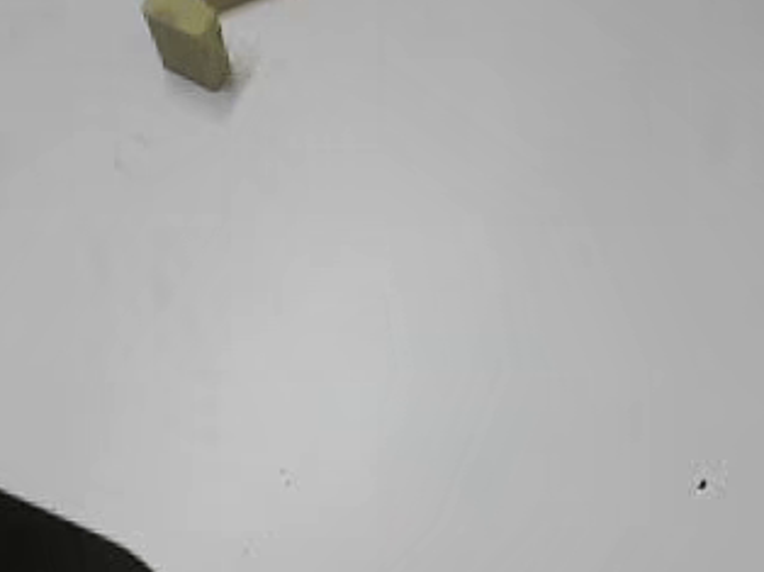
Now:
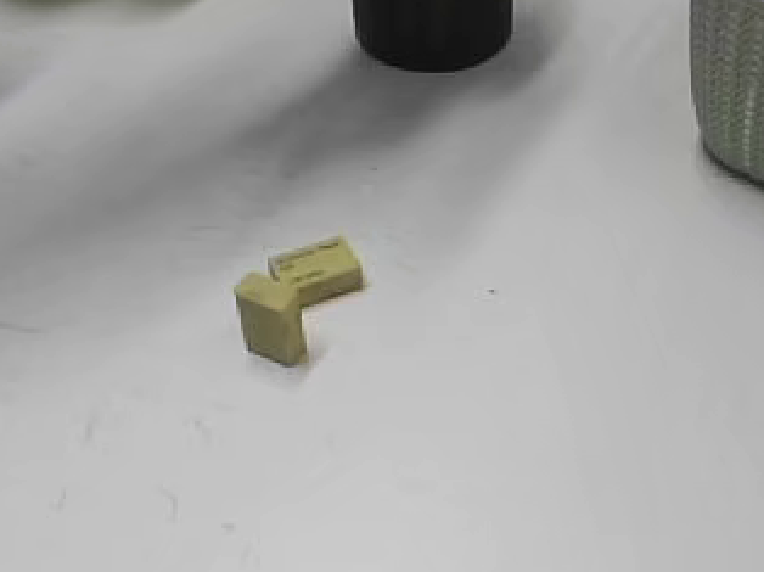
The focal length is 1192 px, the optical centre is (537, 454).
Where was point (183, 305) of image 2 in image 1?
[85, 2]
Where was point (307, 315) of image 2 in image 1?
[229, 22]
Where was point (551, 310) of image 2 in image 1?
[508, 21]
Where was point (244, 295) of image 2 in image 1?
[154, 16]
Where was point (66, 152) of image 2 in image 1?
out of view
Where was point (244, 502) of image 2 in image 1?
[175, 258]
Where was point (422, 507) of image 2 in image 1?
[366, 268]
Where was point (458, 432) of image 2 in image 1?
[404, 177]
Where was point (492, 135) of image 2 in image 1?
out of view
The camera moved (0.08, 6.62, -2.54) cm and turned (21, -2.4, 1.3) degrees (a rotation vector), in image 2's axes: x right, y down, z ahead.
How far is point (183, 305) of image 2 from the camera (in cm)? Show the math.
In image 1: (85, 2)
Lens distortion: small
Without the rotation = (85, 2) rotated by (-21, 2.4, -1.3) degrees = (164, 471)
Shift in y = 471 - 305 = 166 px
Pixels from centre = 471 - 454 = 17 px
Depth = (focal length * move down - pixels from centre * move ahead) / shift = (1192 * 6.62 - 17 * (-2.54)) / 166 = (7891.04 - (-43.18)) / 166 = 7934.22 / 166 = 47.8 cm
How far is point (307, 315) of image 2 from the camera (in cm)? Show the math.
In image 1: (229, 22)
Lens distortion: small
Without the rotation = (229, 22) rotated by (-21, 2.4, -1.3) degrees = (294, 484)
Shift in y = 484 - 315 = 169 px
Pixels from centre = 484 - 454 = 30 px
Depth = (focal length * move down - pixels from centre * move ahead) / shift = (1192 * 6.62 - 30 * (-2.54)) / 169 = (7891.04 - (-76.2)) / 169 = 7967.24 / 169 = 47.1 cm
